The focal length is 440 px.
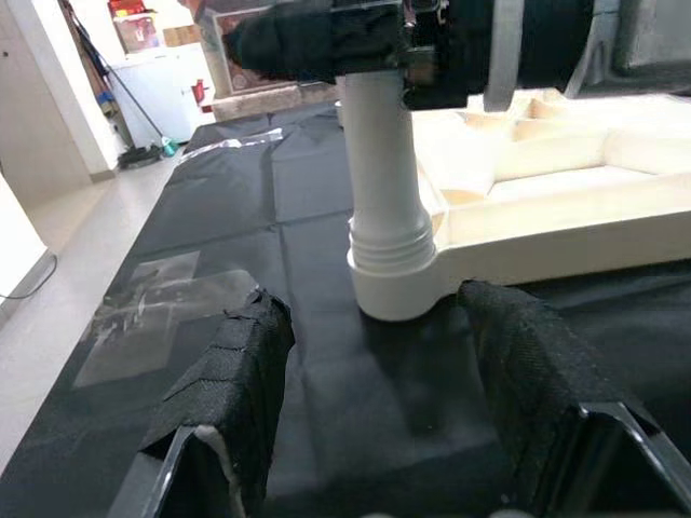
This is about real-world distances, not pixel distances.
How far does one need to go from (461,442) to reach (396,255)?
0.10 meters

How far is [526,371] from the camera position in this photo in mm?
72

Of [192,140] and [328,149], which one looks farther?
[192,140]

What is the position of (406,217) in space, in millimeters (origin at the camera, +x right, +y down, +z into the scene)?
(29, -23, 236)

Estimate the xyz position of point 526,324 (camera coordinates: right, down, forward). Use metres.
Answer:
(0.031, 0.011, 0.077)

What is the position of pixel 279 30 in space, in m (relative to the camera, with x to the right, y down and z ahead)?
(-0.027, -0.084, 0.160)

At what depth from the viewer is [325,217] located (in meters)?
0.41

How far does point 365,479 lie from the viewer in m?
0.18

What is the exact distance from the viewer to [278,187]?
505 millimetres

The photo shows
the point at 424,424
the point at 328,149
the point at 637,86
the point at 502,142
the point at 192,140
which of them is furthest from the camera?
the point at 192,140

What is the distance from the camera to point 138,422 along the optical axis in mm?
227

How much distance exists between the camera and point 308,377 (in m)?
0.24

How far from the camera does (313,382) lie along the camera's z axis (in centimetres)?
23.3

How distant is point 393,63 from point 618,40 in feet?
0.26

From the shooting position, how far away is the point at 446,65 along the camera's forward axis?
6.64 inches

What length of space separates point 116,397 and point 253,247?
0.17 m

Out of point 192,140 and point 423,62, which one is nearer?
point 423,62

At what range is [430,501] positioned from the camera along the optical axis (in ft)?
0.58

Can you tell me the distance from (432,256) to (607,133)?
0.25 meters

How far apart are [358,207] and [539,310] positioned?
0.544 feet

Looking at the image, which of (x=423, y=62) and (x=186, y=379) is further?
(x=423, y=62)

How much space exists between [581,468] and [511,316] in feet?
0.09

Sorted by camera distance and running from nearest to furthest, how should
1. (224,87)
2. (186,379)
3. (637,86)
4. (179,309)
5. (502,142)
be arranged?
(186,379), (637,86), (179,309), (502,142), (224,87)
